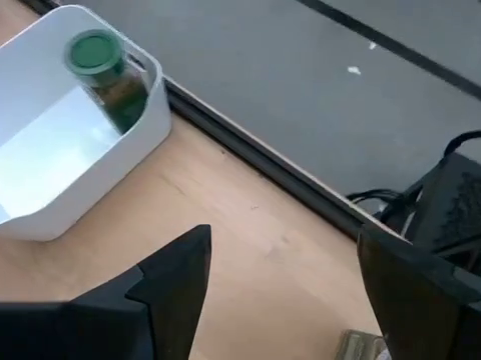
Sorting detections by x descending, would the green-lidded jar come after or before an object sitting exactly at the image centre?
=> after
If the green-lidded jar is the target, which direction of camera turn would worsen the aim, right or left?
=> right
